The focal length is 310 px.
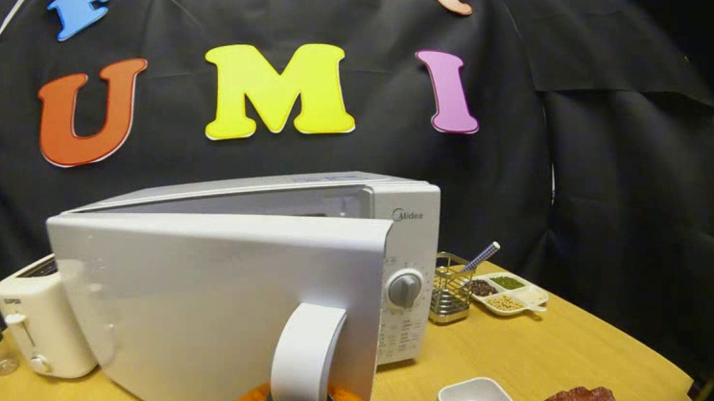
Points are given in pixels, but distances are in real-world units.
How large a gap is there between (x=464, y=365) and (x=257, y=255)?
13.79 inches

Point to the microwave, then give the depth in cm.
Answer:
(367, 208), 28.3 cm

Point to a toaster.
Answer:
(42, 318)

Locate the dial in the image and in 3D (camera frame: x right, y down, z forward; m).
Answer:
(405, 288), at (0.051, 0.099, 0.296)

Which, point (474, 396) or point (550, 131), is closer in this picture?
point (474, 396)

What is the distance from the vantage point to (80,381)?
0.659 ft

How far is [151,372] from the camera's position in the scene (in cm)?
15.9

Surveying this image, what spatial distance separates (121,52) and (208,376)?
822mm

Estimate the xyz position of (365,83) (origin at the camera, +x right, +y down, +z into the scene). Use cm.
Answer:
(3.1, -33.9, 73.6)

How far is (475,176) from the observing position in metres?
0.83

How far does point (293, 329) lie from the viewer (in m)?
0.10

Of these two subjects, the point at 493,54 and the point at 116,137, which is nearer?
the point at 116,137

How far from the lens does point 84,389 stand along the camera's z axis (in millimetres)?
192

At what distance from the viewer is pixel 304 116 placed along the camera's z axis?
2.259 feet

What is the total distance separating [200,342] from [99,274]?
103 mm

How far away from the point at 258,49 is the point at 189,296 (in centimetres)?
72.1

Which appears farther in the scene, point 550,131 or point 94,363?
point 550,131

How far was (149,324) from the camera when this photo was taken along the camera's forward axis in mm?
143

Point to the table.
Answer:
[578, 362]

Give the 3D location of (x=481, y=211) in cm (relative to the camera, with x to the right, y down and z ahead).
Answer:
(36.0, 2.4, 83.8)

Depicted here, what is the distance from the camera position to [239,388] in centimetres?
12.9
